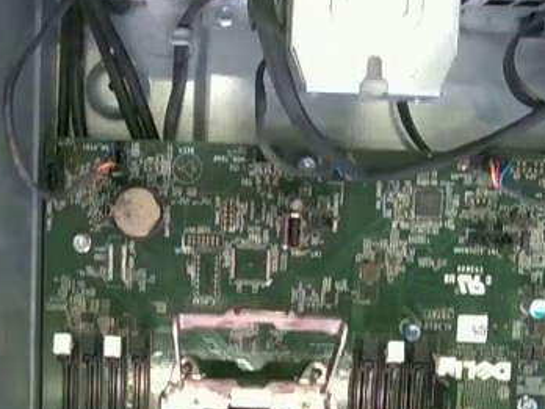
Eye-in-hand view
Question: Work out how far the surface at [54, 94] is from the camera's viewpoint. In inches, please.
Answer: About 10.9 in.

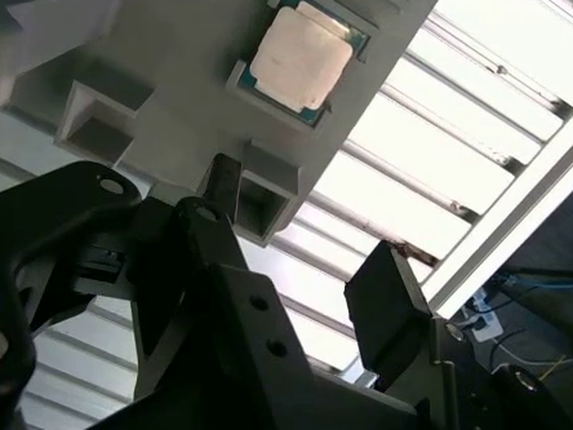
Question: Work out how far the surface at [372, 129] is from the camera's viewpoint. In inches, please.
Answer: About 11.9 in.

